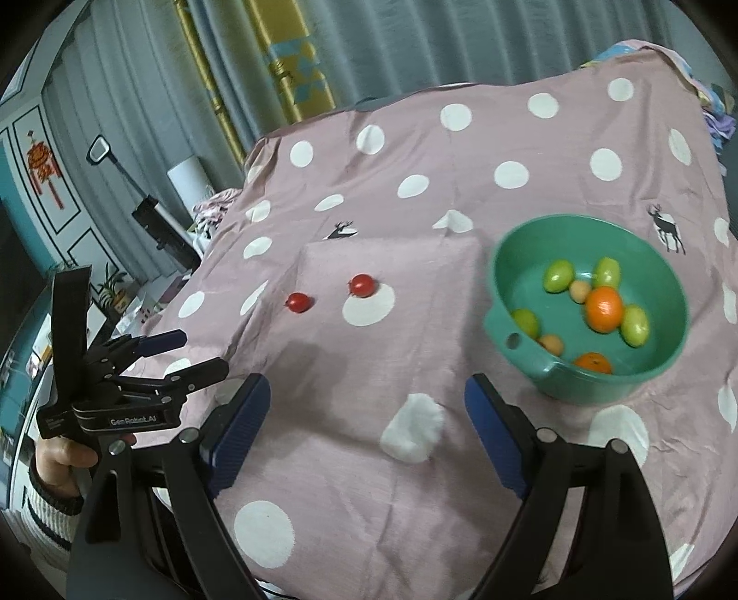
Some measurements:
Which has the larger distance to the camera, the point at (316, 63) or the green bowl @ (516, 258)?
point at (316, 63)
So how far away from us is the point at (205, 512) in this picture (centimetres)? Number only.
4.1
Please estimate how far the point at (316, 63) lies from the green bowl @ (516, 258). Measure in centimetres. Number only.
106.6
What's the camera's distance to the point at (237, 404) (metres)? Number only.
0.084
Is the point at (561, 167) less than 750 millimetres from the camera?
yes
